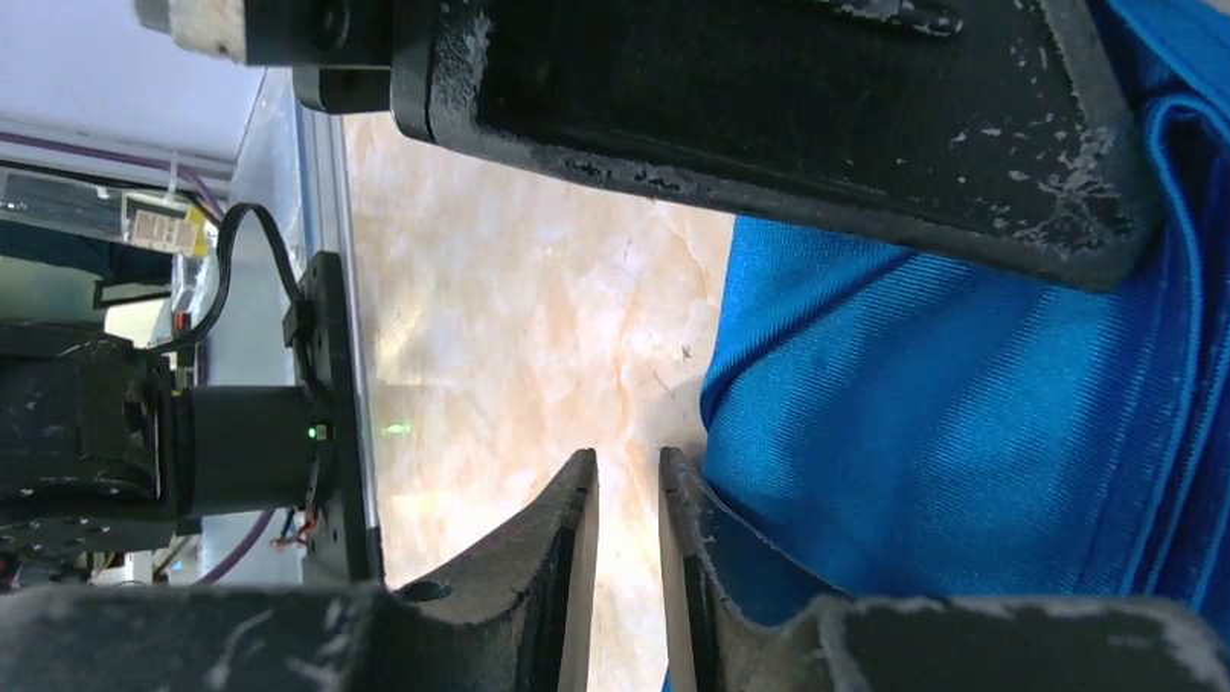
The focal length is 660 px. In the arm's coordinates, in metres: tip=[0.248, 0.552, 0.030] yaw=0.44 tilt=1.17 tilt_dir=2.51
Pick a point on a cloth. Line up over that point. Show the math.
Cloth: pixel (994, 433)
Where the gripper would land: (658, 459)
Offset right in the picture ≈ 0.076 m
Offset up in the picture ≈ 0.007 m
Picture right, in the arm's axes = (cos(yaw), sin(yaw)) = (cos(0.44), sin(0.44)) = (0.905, 0.426)
Picture up, in the arm's axes = (-sin(yaw), cos(yaw)) = (-0.426, 0.905)
Move = offset right × picture right + offset up × picture up = 0.076 × (0.905, 0.426) + 0.007 × (-0.426, 0.905) = (0.066, 0.039) m
Target = tip + move = (0.248, 0.552) + (0.066, 0.039) = (0.314, 0.591) m
Distance to move = √(0.066² + 0.039²) = 0.077 m
Lined up before moving (within 0.02 m)? 0.077 ≥ 0.02, so no
